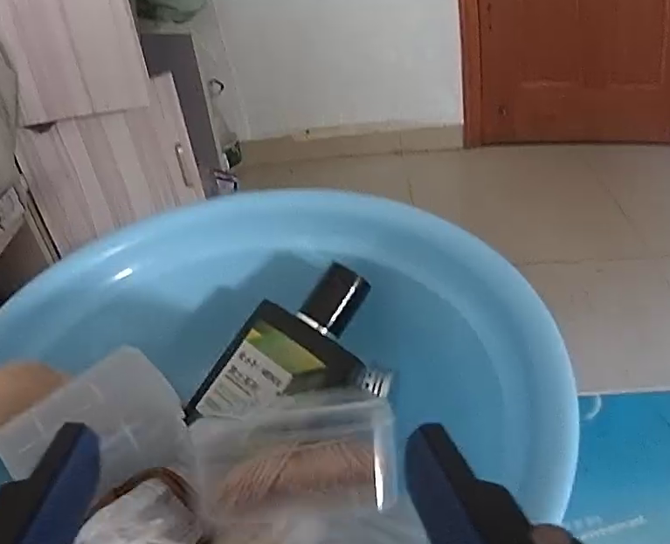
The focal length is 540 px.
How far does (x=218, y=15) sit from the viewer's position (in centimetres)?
133.7

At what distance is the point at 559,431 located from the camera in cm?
14.6

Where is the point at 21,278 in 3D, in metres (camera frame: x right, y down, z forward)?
(-0.652, 0.009, 0.986)

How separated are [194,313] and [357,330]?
0.280 feet

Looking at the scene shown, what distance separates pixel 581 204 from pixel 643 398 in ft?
3.865

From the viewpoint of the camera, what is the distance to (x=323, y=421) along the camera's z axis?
0.465ft

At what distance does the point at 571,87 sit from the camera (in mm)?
1443

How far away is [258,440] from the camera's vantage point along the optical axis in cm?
13.8

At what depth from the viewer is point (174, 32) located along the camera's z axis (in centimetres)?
125.4

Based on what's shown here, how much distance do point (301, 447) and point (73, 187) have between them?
93.9 cm

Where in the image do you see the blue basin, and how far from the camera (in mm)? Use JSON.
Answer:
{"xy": [50, 311], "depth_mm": 229}

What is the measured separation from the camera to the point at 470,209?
1.326 m

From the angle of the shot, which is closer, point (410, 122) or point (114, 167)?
point (114, 167)

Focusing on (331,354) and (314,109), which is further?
(314,109)

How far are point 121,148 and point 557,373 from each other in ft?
2.896

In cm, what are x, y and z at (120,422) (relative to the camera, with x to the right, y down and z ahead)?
(-6.4, 4.6, 14.9)

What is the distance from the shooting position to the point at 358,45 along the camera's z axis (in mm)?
1407
